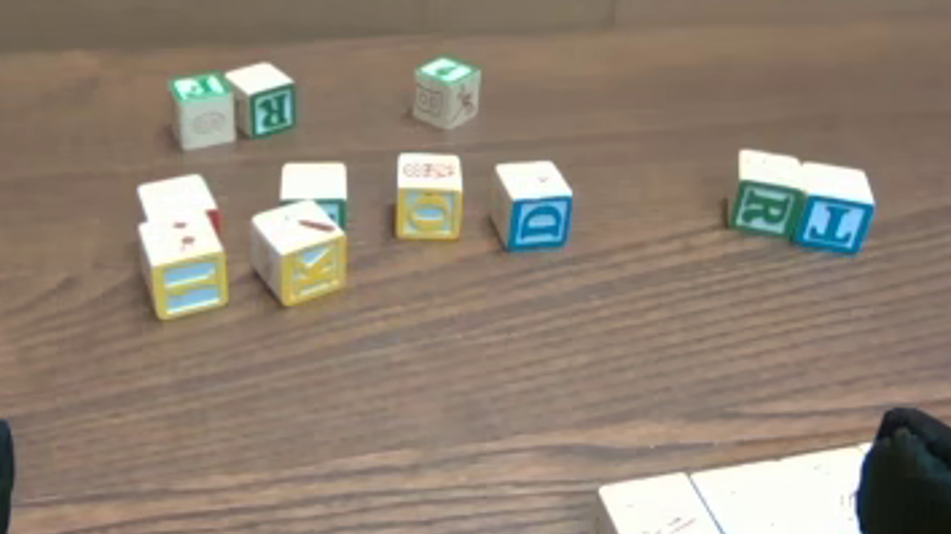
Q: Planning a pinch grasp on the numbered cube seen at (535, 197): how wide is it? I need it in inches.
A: Looks like 1.4 in.
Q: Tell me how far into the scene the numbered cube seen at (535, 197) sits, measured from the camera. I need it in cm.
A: 40.5 cm, roughly.
